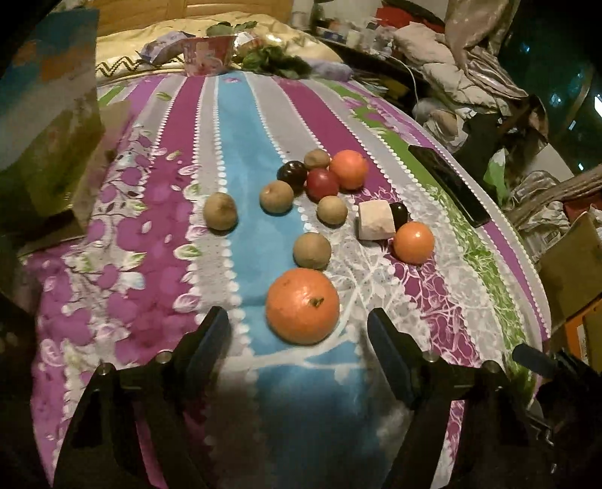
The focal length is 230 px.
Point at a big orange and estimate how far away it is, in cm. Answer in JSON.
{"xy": [303, 306], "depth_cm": 11.3}
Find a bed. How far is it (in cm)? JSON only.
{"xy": [241, 124], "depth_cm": 25.0}
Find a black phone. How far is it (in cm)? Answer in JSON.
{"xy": [448, 184], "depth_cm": 27.2}
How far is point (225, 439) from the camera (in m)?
0.081
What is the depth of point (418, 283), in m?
0.170
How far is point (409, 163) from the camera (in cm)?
28.1
